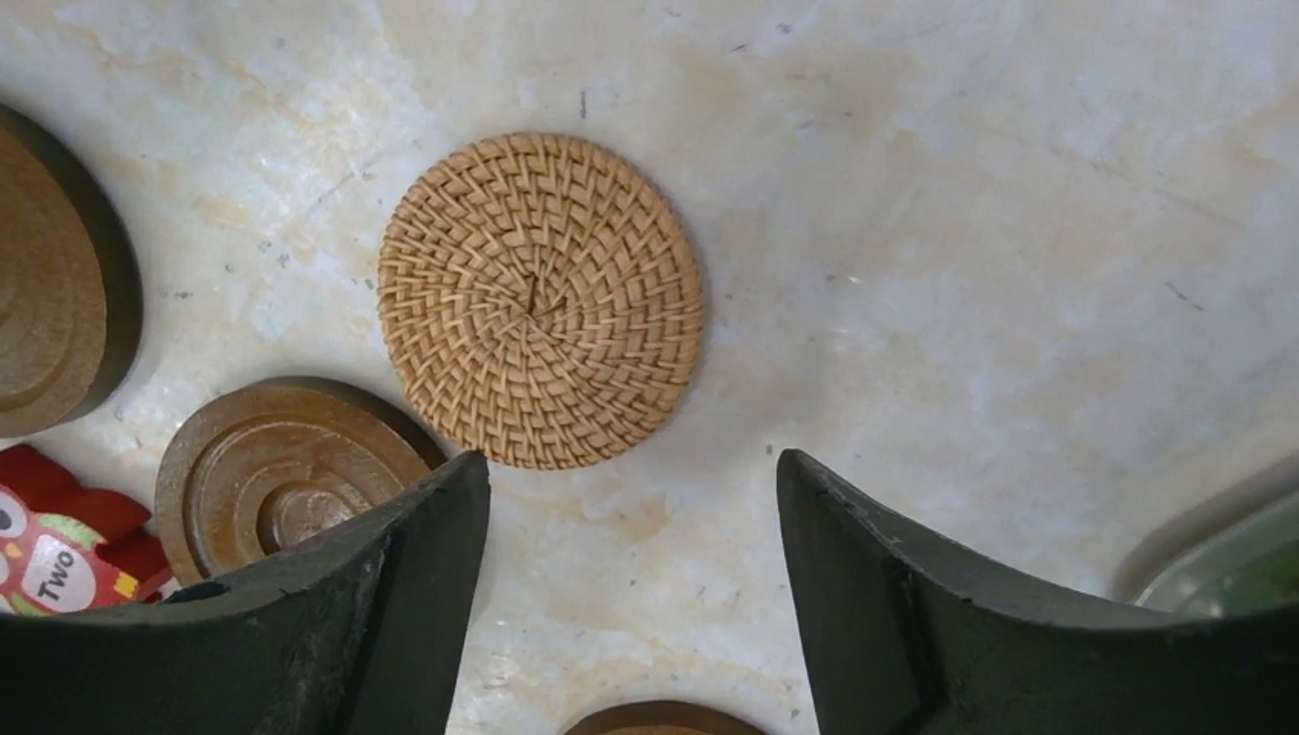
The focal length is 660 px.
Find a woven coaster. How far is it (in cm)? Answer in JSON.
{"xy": [543, 297], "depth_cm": 19.0}
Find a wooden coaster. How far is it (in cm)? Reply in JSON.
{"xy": [294, 452], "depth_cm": 21.2}
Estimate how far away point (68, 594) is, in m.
0.227
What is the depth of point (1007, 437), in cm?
19.2
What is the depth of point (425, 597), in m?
0.104
